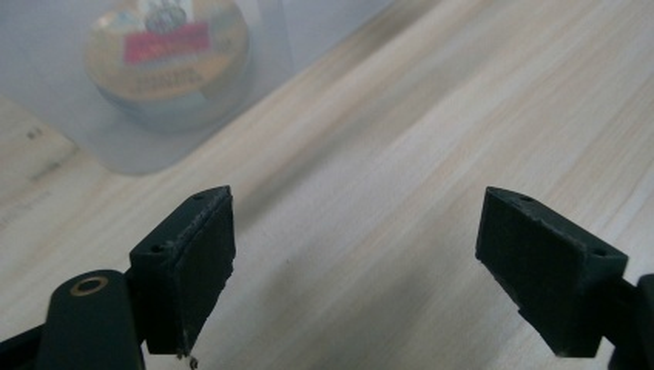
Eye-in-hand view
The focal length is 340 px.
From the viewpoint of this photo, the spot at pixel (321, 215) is 13.9 cm away.
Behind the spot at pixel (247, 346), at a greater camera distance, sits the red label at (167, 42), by 2.5 cm.
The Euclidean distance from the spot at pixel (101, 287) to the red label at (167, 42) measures 11.9 cm.
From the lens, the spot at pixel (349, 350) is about 11.8 cm away.
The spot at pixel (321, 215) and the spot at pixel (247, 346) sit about 5.6 cm from each other.
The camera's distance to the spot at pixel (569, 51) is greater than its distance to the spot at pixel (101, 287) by 10.7 cm.
